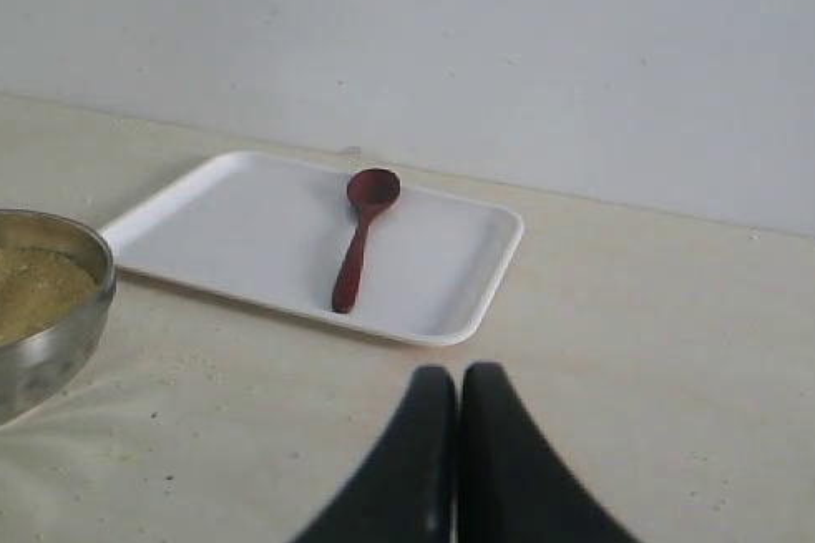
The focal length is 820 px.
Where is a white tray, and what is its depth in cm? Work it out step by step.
Position in the image: (256, 226)
Opposite edges: (144, 202), (498, 285)
Size in pixels = sqrt((498 - 144)^2 + (285 - 202)^2) = 364 px
True size: about 26.3 cm
Distance from the camera = focal length * true size / size in pixels = 820 * 26.3 / 364 = 59.2 cm
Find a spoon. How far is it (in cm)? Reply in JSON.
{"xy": [374, 188], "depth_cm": 64.7}
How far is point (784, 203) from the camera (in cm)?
66.7
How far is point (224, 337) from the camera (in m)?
0.478
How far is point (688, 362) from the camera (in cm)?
50.5
